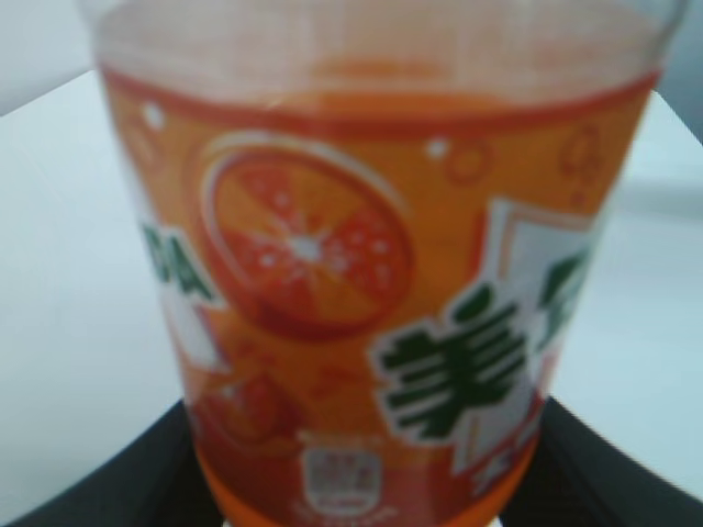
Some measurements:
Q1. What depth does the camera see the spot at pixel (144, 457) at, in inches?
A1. 3.3

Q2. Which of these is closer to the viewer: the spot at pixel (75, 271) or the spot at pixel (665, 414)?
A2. spot at pixel (665, 414)

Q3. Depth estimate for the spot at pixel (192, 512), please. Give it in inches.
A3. 3.5

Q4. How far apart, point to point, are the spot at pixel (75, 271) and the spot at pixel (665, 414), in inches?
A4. 10.7

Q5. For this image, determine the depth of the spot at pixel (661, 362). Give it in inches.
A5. 9.3

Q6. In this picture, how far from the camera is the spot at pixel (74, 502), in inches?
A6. 2.8

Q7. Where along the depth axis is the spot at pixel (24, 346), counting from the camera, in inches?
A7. 9.0

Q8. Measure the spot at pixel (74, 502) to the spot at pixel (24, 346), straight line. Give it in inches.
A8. 7.4

